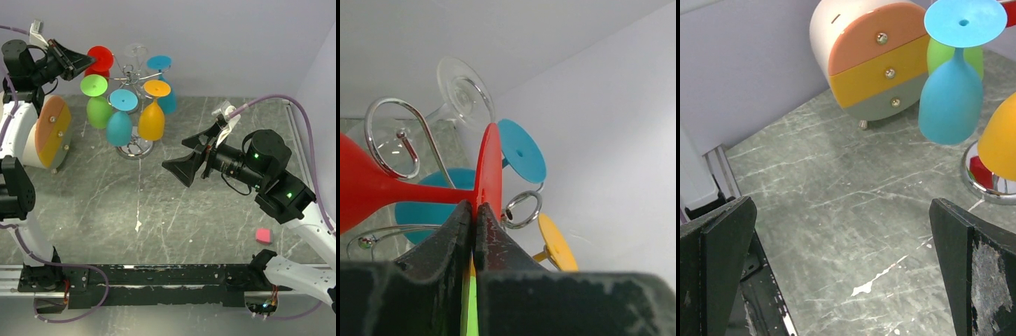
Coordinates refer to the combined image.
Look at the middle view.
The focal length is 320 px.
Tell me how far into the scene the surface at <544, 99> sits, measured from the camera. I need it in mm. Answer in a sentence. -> The depth of the surface at <544, 99> is 887 millimetres.
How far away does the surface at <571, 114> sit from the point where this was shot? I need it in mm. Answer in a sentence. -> The surface at <571, 114> is at a depth of 868 millimetres.
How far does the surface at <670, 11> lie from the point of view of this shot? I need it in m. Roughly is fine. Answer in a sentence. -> In camera coordinates, the surface at <670, 11> has a depth of 0.75 metres.
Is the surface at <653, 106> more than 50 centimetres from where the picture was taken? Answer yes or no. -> yes
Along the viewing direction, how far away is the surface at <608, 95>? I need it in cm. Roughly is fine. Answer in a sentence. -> The camera sees the surface at <608, 95> at a depth of 83 centimetres.
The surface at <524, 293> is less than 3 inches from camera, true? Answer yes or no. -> yes
